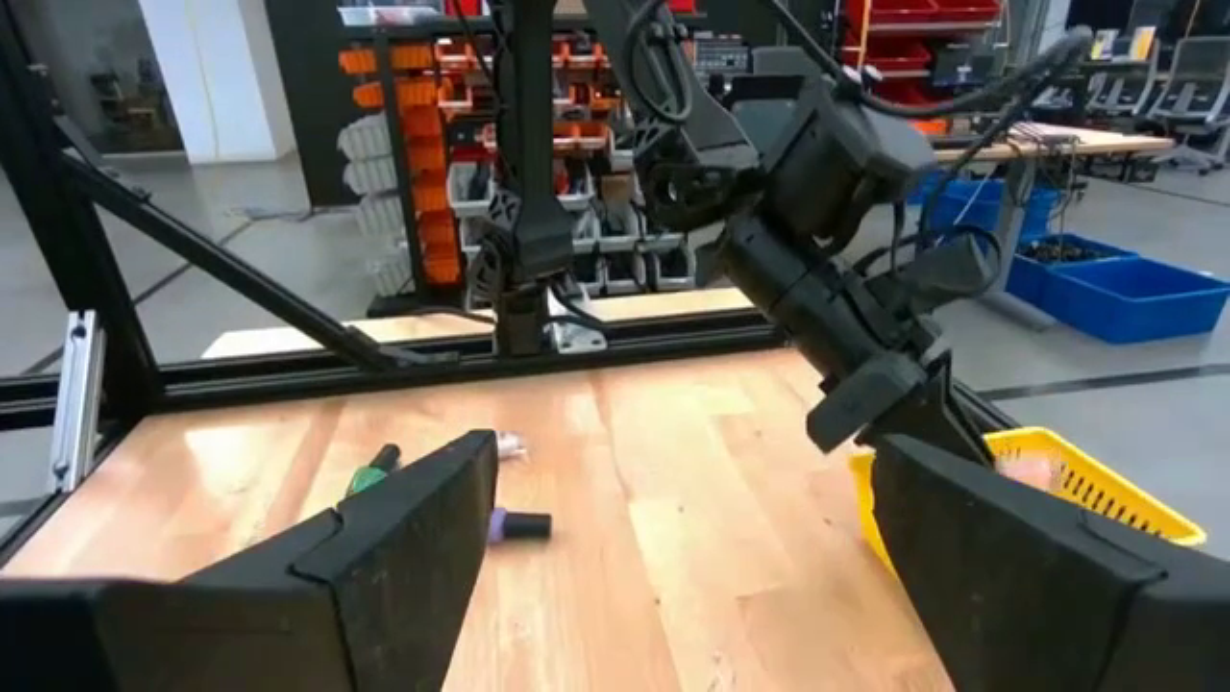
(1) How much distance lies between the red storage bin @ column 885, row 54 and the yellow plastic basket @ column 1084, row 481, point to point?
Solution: 480.7 centimeters
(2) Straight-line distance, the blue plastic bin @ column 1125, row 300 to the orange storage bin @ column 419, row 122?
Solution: 284.1 centimeters
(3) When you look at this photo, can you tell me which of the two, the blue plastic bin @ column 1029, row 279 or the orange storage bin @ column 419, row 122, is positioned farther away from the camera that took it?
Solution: The blue plastic bin
